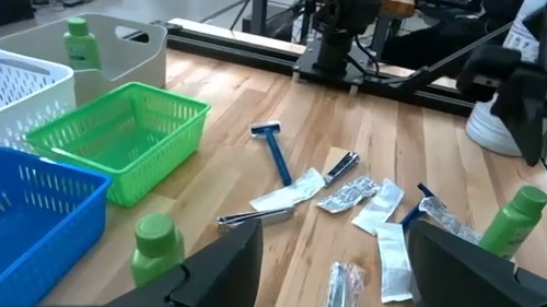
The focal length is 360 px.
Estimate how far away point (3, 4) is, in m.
2.948
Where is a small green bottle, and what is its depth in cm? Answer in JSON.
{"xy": [154, 246], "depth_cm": 20.6}
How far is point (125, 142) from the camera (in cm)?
42.9
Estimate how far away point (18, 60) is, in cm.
37.7
